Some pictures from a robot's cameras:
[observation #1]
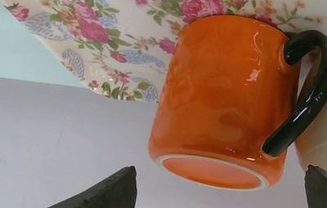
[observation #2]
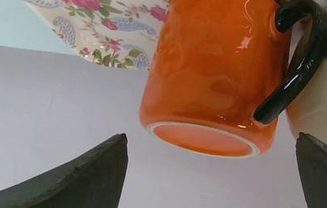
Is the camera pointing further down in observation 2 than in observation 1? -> yes
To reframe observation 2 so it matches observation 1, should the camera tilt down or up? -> up
